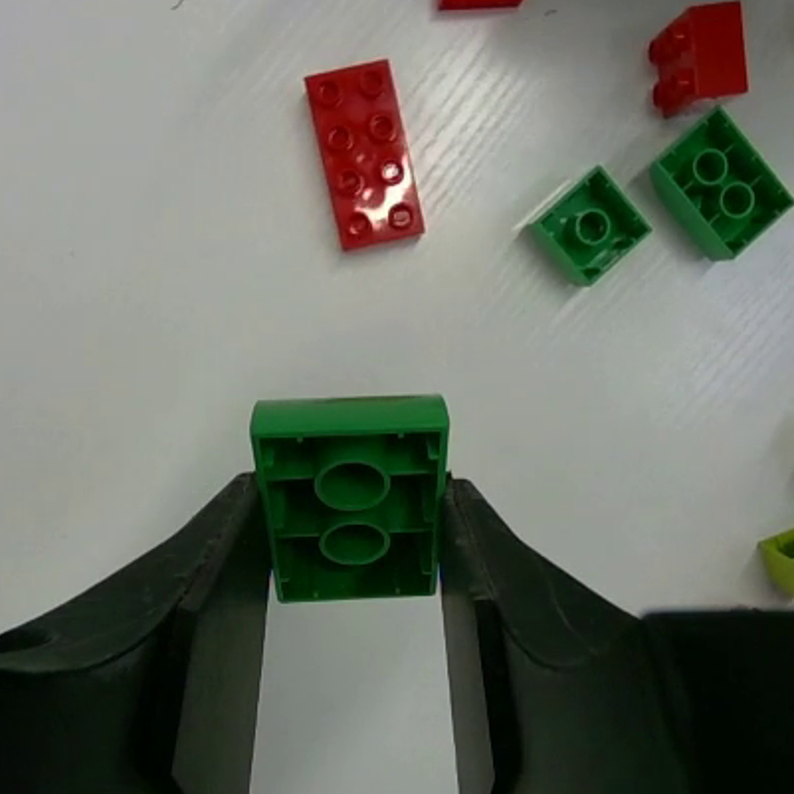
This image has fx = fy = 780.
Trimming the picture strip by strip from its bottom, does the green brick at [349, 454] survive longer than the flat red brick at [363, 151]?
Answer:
no
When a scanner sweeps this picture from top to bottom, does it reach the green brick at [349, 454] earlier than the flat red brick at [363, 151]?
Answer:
no
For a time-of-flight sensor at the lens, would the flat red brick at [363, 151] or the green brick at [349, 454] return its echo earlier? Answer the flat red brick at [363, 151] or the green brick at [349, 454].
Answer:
the green brick
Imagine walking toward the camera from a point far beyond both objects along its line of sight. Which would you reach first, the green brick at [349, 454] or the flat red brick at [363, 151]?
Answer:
the flat red brick
